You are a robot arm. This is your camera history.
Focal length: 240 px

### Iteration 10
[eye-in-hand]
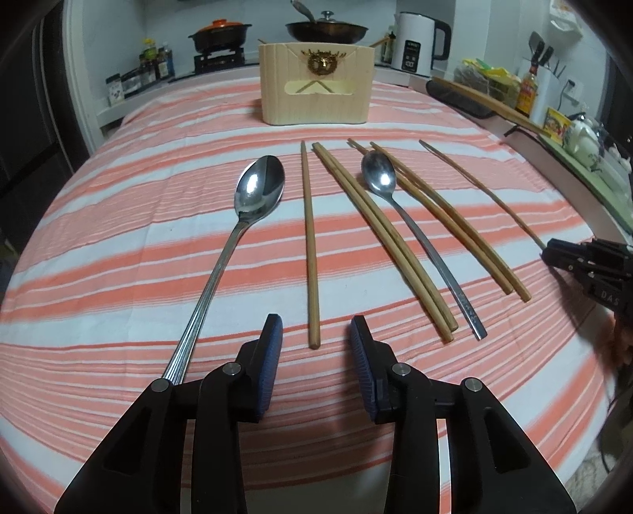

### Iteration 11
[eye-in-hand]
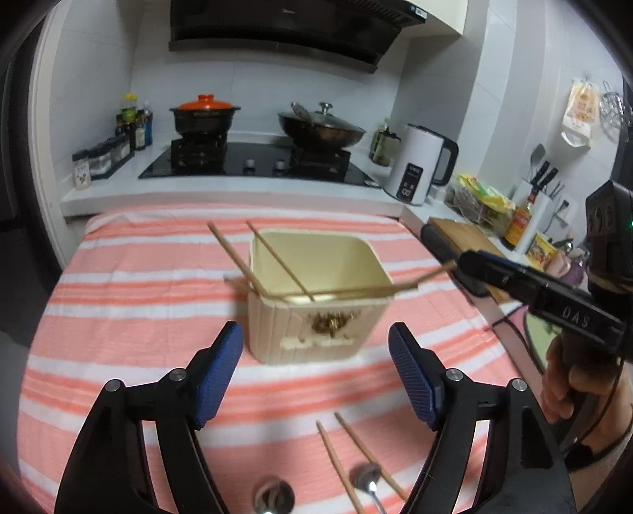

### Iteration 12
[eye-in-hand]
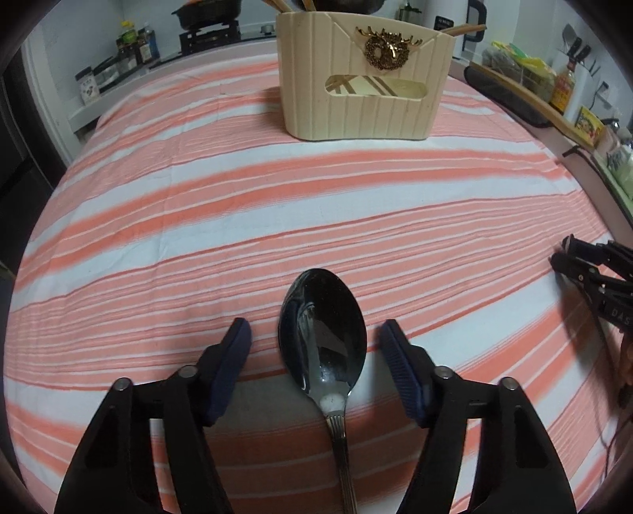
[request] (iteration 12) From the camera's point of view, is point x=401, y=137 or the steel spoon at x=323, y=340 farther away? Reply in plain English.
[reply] Depth comparison of the steel spoon at x=323, y=340 and point x=401, y=137: the farther is point x=401, y=137.
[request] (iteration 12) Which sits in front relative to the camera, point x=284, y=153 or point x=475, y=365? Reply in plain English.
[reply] Between point x=284, y=153 and point x=475, y=365, the lens is nearest to point x=475, y=365.
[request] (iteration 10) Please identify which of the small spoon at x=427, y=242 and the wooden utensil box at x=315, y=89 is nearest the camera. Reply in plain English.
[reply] Looking at the small spoon at x=427, y=242 and the wooden utensil box at x=315, y=89, the camera sits closer to the small spoon.
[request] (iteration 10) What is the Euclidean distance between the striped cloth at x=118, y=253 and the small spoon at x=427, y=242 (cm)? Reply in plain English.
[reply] The 3D distance between the striped cloth at x=118, y=253 and the small spoon at x=427, y=242 comes to 23.5 cm.
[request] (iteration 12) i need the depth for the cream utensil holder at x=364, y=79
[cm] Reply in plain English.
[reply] The camera is separated from the cream utensil holder at x=364, y=79 by 15.3 cm.
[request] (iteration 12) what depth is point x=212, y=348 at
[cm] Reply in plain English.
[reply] From where the picture was taken, point x=212, y=348 is about 8.5 cm away.
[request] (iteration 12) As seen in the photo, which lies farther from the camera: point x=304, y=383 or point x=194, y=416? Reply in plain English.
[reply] Of point x=304, y=383 and point x=194, y=416, the more remote from the camera is point x=304, y=383.
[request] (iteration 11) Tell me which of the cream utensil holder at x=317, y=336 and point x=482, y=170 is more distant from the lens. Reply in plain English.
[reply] Of the cream utensil holder at x=317, y=336 and point x=482, y=170, the camera is farther from point x=482, y=170.
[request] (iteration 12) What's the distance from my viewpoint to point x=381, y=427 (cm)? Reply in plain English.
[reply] Seen from the camera, point x=381, y=427 lies at a depth of 9.0 cm.
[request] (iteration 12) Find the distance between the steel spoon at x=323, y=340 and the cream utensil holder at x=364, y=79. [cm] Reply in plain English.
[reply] Measured in 3D, the distance from the steel spoon at x=323, y=340 to the cream utensil holder at x=364, y=79 is 19.0 cm.
